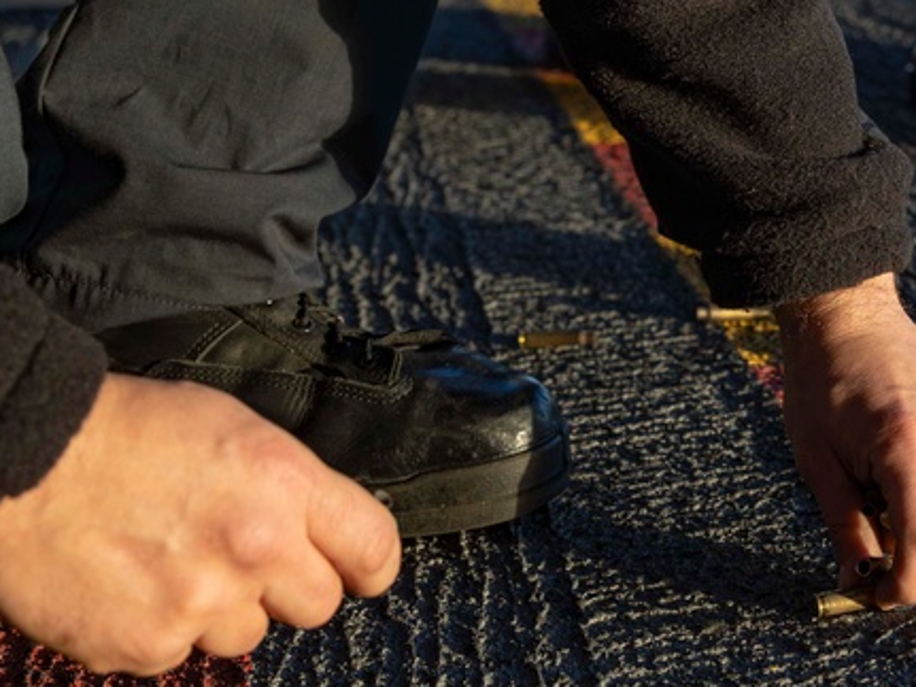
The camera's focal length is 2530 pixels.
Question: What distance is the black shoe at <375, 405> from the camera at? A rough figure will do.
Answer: Roughly 118 centimeters.

